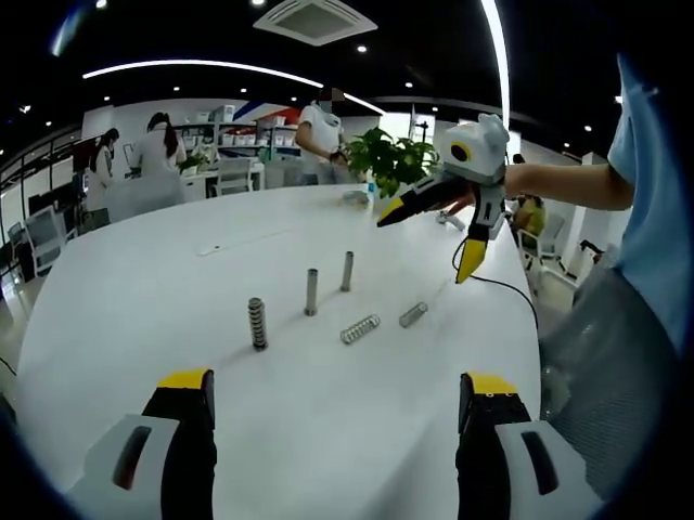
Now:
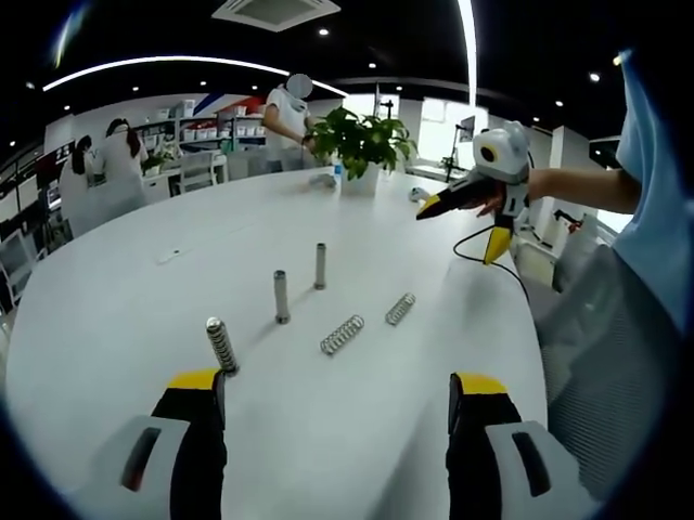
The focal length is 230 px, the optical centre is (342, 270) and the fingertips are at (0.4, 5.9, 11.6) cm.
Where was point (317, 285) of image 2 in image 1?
[343, 288]
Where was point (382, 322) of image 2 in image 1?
[395, 323]
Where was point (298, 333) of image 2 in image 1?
[322, 324]
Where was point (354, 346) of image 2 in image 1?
[370, 340]
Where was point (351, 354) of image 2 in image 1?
[367, 348]
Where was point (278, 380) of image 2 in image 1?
[300, 360]
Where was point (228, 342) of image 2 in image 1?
[263, 321]
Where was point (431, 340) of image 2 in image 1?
[437, 343]
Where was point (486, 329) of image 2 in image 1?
[492, 340]
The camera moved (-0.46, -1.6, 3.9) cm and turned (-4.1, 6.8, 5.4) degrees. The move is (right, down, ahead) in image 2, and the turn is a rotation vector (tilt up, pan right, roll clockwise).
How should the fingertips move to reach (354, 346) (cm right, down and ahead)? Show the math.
In image 1: (370, 340)
Lens distortion: small
With the camera's turn undone = (370, 340) rotated by (4.1, -6.8, -5.4) degrees = (348, 320)
Disparity in y = 320 - 346 = -26 px
Pixels from centre = 320 - 270 = 50 px
Depth = (focal length × move down - pixels from centre × move ahead) / disparity = (230 × (-1.6) - 50 × 3.9) / (-26) = (-368 - 195) / (-26) = -563 / (-26) = 21.7 cm
Right of the camera ≈ 1.2 cm
Down from the camera ≈ 7.5 cm
From the fingertips = (right, down, depth) - fingertips = (1.2, 7.5, 21.7) - (0.4, 5.9, 11.6) = (0.8, 1.6, 10.1) cm
Would closing now pinch that exact spot? no
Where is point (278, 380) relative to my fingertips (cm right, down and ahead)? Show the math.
In image 1: (300, 360)
Lens distortion: too large to triangulate
Depth by eye ≈ 17.2 cm
Right of the camera ≈ -5.4 cm
Down from the camera ≈ 9.3 cm
From the fingertips = (right, down, depth) - fingertips = (-5.4, 9.3, 17.2) - (0.4, 5.9, 11.6) = (-5.8, 3.4, 5.6) cm
Would closing now pinch that exact spot? no
